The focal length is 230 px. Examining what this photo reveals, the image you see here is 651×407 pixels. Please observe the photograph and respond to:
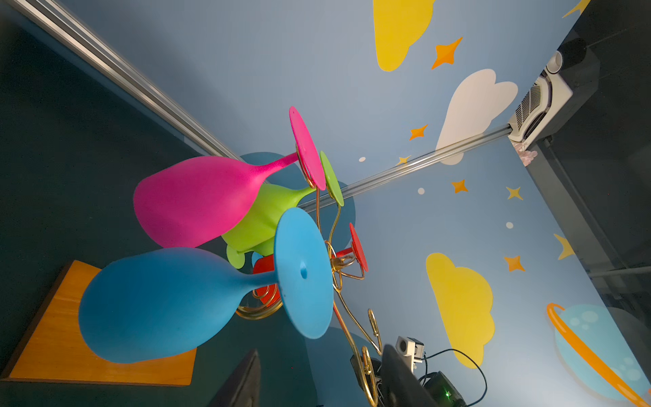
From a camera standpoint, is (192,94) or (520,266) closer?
(192,94)

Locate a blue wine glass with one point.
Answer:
[159, 303]

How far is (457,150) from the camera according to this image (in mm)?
867

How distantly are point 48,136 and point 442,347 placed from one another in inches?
40.37

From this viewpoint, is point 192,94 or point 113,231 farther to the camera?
point 192,94

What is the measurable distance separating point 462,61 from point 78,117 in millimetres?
754

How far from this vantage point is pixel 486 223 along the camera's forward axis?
2.634 feet

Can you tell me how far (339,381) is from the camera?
2.744 ft

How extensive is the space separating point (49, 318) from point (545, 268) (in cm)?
111.6

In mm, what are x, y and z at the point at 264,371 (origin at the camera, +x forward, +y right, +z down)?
(586, -143, 346)

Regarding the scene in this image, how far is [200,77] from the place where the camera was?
0.433 metres

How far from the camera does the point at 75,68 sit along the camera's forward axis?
1.195ft

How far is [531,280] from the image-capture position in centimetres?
73.0

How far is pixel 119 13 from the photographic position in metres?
0.329

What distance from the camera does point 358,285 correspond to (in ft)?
2.936

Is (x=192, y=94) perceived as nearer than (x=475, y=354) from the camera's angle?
Yes

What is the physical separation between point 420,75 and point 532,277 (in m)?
0.681

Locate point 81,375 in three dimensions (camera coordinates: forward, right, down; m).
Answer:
(0.254, -0.268, 0.154)
